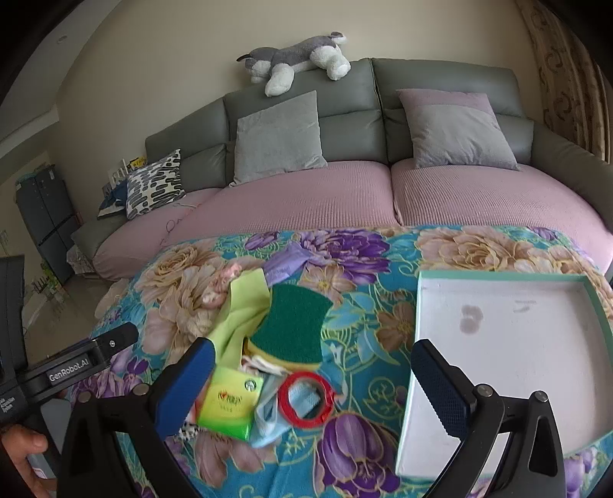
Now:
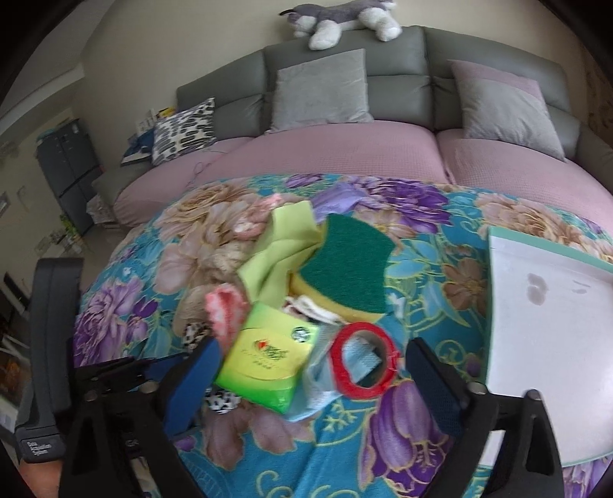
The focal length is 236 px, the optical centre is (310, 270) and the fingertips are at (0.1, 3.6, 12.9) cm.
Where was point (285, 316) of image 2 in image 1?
[239, 373]
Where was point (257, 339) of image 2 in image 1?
[221, 392]
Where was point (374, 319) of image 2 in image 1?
[312, 368]
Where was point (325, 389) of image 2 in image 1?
[270, 423]
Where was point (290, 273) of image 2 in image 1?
[246, 338]
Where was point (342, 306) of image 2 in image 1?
[285, 361]
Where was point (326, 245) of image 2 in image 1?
[271, 313]
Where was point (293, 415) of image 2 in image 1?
[253, 442]
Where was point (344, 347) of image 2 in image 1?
[289, 391]
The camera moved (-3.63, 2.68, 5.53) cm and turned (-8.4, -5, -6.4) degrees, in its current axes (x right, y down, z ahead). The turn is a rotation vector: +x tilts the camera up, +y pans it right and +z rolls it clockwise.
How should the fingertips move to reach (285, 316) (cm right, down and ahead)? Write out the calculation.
Match in image 1: (239, 373)
Lens distortion: too large to triangulate
Depth by eye ~ 15.4 cm
Right of the camera = (x - centre x) * depth / focal length = (285 - 310) * 15.4 / 236 = -1.6 cm
Down from the camera = (y - centre y) * depth / focal length = (316 - 270) * 15.4 / 236 = 3.0 cm
From the fingertips = (right, down, depth) - fingertips = (-1.6, 3.0, 15.4) - (0.1, 3.6, 12.9) = (-1.7, -0.6, 2.5) cm
Between the fingers? no
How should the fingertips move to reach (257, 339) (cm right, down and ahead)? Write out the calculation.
Match in image 1: (221, 392)
Lens distortion: too large to triangulate
Depth by eye ~ 14.0 cm
Right of the camera ~ -3.3 cm
Down from the camera ~ 4.3 cm
From the fingertips = (right, down, depth) - fingertips = (-3.3, 4.3, 14.0) - (0.1, 3.6, 12.9) = (-3.4, 0.7, 1.1) cm
Between the fingers? maybe
